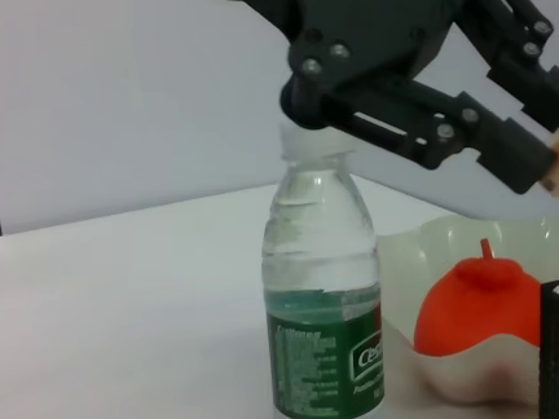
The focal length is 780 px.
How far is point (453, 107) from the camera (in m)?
0.257
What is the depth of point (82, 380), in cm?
50.4
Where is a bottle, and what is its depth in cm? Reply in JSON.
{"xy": [320, 269], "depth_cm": 37.6}
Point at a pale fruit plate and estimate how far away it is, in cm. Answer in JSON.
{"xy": [553, 250], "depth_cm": 57.8}
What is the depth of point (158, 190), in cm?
89.5
